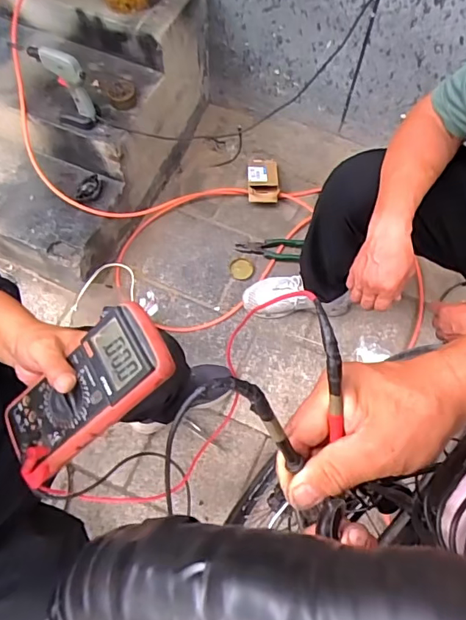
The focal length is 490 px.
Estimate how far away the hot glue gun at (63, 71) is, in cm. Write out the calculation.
Edge pixels: (30, 46), (94, 121)
Real size ~ 21.0 cm
Size in the image = sqrt((94 - 30)**2 + (121 - 46)**2) = 99 px
Depth = focal length * real size / size in the image = 490 * 21.0 / 99 = 103.9 cm
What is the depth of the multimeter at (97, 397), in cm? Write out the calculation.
Edge pixels: (15, 453), (156, 327)
Real size ~ 17.7 cm
Size in the image = sqrt((156 - 15)**2 + (453 - 327)**2) = 189 px
Depth = focal length * real size / size in the image = 490 * 17.7 / 189 = 45.9 cm
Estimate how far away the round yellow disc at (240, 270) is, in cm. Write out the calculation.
Edge pixels: (229, 269), (254, 269)
Real size ~ 6.9 cm
Size in the image = 254 - 229 = 25 px
Depth = focal length * real size / size in the image = 490 * 6.9 / 25 = 135.2 cm
